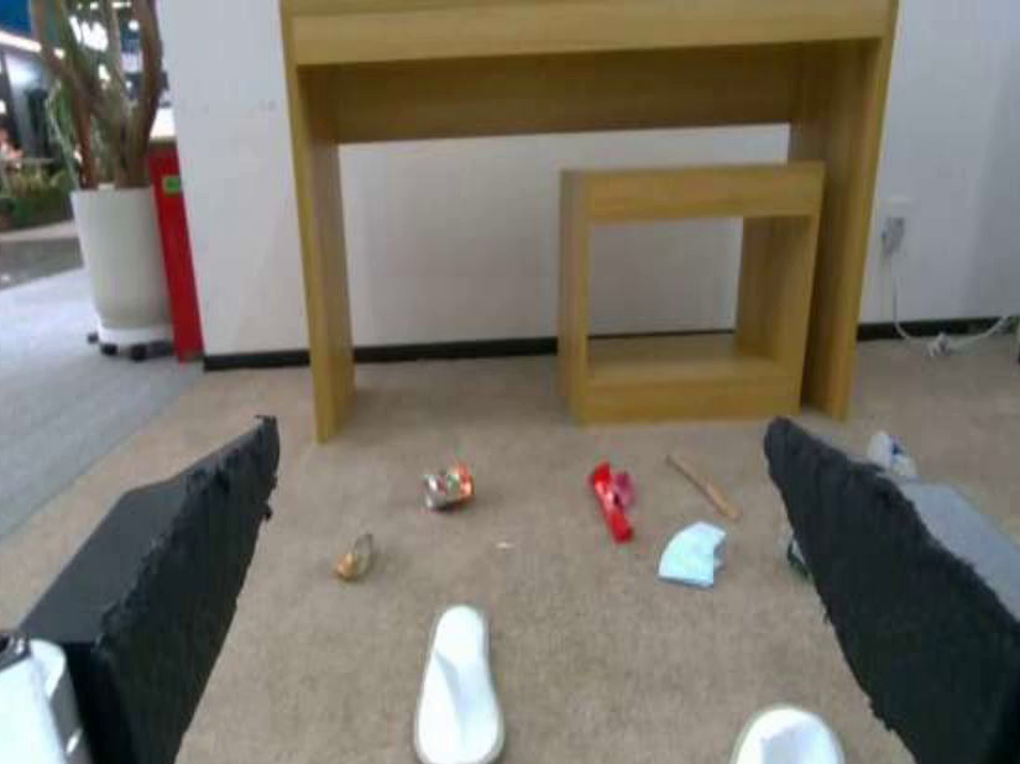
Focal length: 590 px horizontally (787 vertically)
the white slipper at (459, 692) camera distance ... 736 mm
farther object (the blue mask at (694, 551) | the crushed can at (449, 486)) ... The crushed can
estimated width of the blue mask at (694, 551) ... 90 mm
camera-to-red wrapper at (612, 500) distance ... 1157 mm
